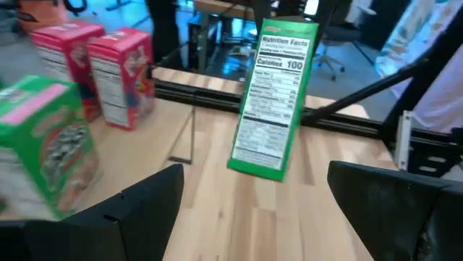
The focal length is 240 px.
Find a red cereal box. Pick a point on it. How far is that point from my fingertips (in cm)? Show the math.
Where the fingertips would meet: at (255, 173), depth ≈ 11.0 cm
Red cereal box: at (119, 51), depth ≈ 26.0 cm
Ahead = object depth - fingertip depth = 26.0 - 11.0 = 15.0 cm
Right of the fingertips ≈ -13.8 cm
Down from the fingertips ≈ -11.0 cm
Distance = √(ahead² + right² + down²) = √(15.0² + (-13.8)² + (-11.0)²) = 23.2 cm
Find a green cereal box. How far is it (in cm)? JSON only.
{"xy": [48, 156], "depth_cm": 18.7}
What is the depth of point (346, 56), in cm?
404.8
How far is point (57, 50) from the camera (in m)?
0.268
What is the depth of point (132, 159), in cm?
30.4
